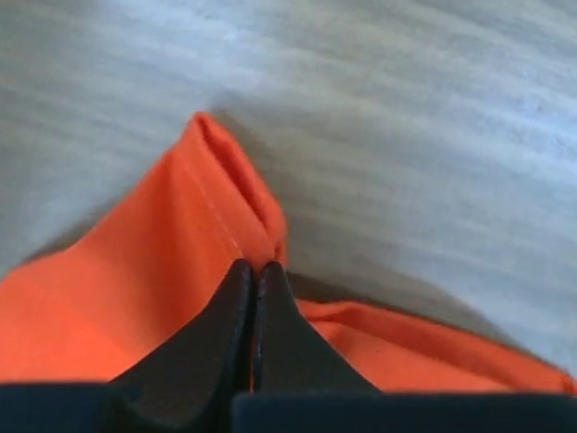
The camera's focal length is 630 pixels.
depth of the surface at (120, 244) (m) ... 0.163
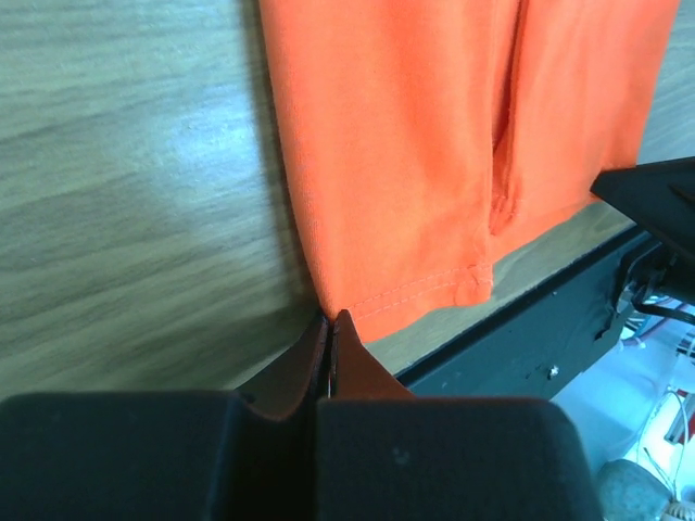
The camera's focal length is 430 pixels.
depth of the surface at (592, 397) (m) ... 0.454
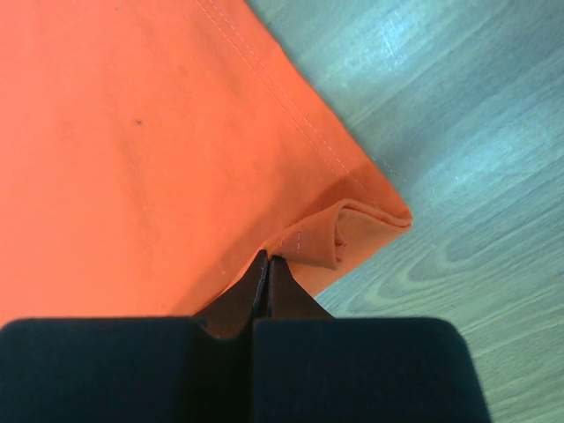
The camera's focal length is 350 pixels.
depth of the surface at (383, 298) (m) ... 0.204
